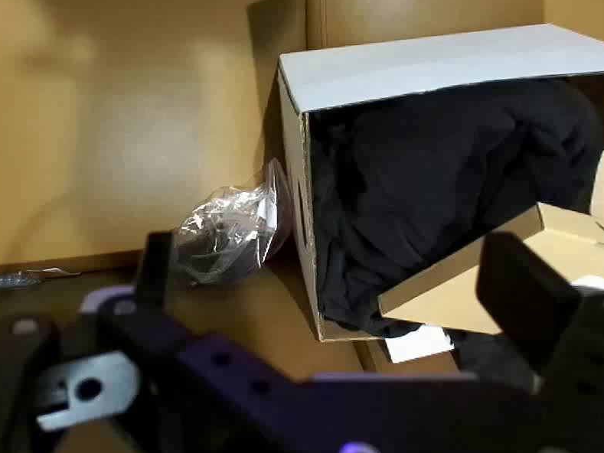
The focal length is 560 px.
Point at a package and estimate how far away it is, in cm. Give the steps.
Location: (234, 230)
Endpoints: (214, 191), (256, 269)
Size in pixels = √((256 - 214)² + (269 - 191)²) = 89 px
Physical size ≈ 13.8 cm
Depth = focal length · physical size / size in pixels = 560 · 13.8 / 89 = 86.8 cm
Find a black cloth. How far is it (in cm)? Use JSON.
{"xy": [435, 163], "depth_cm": 55.6}
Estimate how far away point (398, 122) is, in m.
0.58
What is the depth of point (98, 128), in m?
0.83
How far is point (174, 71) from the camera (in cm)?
80.6
